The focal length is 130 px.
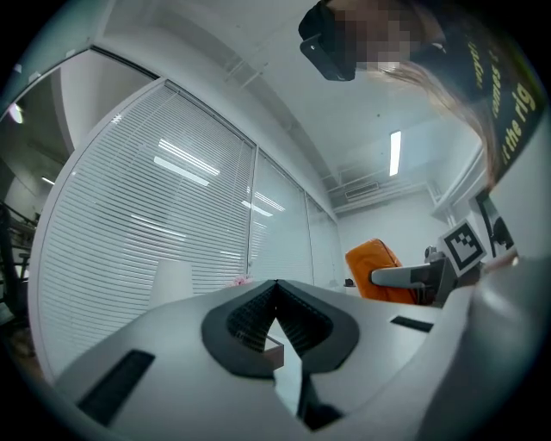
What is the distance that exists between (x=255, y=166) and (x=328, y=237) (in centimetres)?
182.6

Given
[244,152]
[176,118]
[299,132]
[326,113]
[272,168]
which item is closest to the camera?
[176,118]

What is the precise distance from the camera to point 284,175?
1.457 m

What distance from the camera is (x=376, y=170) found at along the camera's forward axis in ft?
9.064

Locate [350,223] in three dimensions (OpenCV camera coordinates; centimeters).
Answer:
(224.5, 14.5, 359.9)

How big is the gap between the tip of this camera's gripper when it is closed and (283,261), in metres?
1.012

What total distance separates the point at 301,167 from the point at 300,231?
1.104 meters

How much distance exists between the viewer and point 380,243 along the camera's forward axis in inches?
7.19

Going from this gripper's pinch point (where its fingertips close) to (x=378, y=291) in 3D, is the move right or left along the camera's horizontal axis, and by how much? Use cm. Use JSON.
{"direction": "right", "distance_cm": 15.0}

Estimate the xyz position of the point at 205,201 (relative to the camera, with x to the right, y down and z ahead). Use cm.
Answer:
(-39.6, -9.3, 66.8)

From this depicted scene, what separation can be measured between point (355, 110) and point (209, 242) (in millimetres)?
2703

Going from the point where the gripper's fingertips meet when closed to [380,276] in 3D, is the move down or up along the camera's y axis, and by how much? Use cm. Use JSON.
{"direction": "down", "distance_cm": 3.2}

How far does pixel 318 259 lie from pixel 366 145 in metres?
2.515

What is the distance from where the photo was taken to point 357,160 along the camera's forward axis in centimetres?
257.4

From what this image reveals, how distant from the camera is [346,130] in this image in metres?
1.943

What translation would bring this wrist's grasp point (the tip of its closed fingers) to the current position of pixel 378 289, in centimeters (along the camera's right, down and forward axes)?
(15.0, 5.7, 4.6)

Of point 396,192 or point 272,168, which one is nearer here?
point 272,168

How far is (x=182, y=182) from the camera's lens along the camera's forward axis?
582mm

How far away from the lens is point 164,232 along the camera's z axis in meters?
0.473

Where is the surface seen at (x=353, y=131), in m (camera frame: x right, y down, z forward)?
(1.434, -1.629, 1.936)

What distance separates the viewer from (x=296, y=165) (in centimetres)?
179.8

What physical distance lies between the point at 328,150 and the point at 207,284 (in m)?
2.924

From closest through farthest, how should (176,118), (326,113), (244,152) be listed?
(176,118) < (244,152) < (326,113)

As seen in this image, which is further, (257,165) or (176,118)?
(257,165)

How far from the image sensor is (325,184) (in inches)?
128.44

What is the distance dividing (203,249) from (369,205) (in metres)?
4.345

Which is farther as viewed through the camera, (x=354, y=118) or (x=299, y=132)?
(x=299, y=132)
